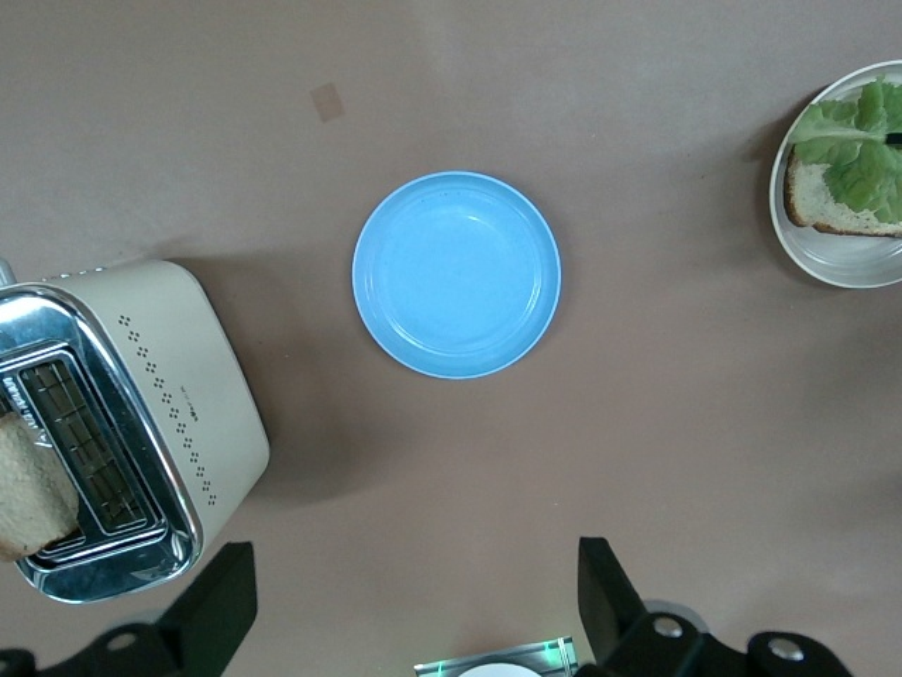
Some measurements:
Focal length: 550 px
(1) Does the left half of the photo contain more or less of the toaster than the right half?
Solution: more
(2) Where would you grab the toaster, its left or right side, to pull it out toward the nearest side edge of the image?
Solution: left
